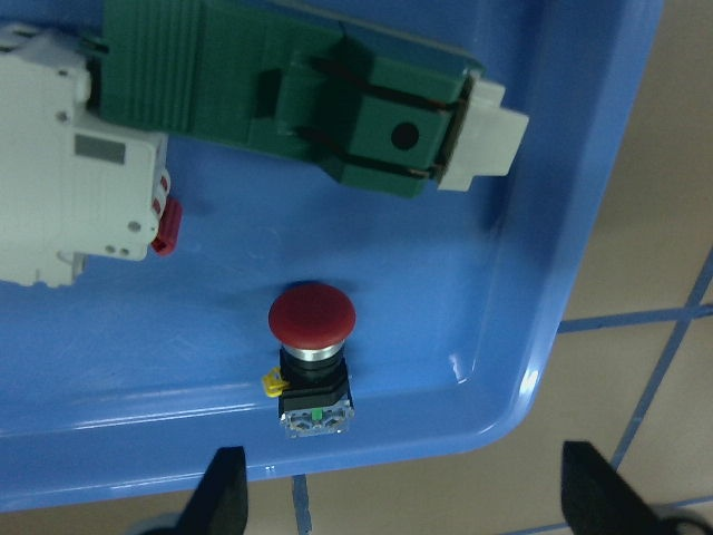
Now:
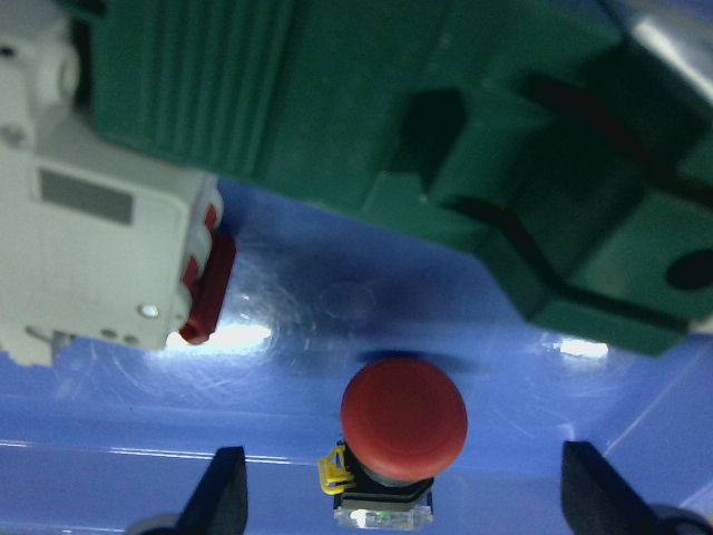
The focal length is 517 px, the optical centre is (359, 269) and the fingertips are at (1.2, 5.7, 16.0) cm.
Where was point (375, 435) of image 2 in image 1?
[293, 325]
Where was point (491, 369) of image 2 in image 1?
[371, 286]
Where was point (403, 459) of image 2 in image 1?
[314, 335]
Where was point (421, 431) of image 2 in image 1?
[324, 319]
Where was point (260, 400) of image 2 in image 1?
[214, 346]
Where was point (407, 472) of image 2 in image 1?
[318, 343]
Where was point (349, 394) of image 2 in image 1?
[272, 309]
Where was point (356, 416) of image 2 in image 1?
[278, 318]
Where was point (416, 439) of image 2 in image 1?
[320, 323]
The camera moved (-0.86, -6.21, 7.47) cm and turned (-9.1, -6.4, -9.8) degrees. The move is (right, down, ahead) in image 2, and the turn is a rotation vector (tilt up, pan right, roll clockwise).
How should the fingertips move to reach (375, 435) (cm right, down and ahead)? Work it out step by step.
Same point in image 1: (293, 325)
Lens distortion: small
With the camera's turn undone = (293, 325) rotated by (9.1, 6.4, 9.8) degrees = (350, 236)
Shift in y = 236 - 435 = -199 px
Pixels from centre = 236 - 269 = -33 px
Depth = (focal length × move down - pixels from centre × move ahead) / shift = (517 × (-6.21) - (-33) × 7.47) / (-199) = (-3210.57 - (-246.51)) / (-199) = -2964.06 / (-199) = 14.9 cm
Right of the camera = (x - centre x) × depth / focal length = (375 - 359) × 14.9 / 517 = 0.5 cm
Down from the camera = (y - centre y) × depth / focal length = (435 - 269) × 14.9 / 517 = 4.8 cm
From the fingertips = (right, down, depth) - fingertips = (0.5, 4.8, 14.9) - (1.2, 5.7, 16.0) = (-0.7, -0.9, -1.1) cm
If I closed now, would that point be between the fingertips? maybe
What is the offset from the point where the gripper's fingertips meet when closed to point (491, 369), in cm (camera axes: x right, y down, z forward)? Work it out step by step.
Same point in image 1: (371, 286)
Lens distortion: small
With the camera's turn undone = (371, 286) rotated by (9.1, 6.4, 9.8) degrees = (433, 210)
Shift in y = 210 - 369 = -159 px
Pixels from centre = 210 - 269 = -59 px
Depth = (focal length × move down - pixels from centre × move ahead) / shift = (517 × (-6.21) - (-59) × 7.47) / (-159) = (-3210.57 - (-440.73)) / (-159) = -2769.84 / (-159) = 17.4 cm
Right of the camera = (x - centre x) × depth / focal length = (491 - 359) × 17.4 / 517 = 4.4 cm
Down from the camera = (y - centre y) × depth / focal length = (369 - 269) × 17.4 / 517 = 3.4 cm
From the fingertips = (right, down, depth) - fingertips = (4.4, 3.4, 17.4) - (1.2, 5.7, 16.0) = (3.2, -2.3, 1.4) cm
If I closed now, would that point be between the fingertips? no
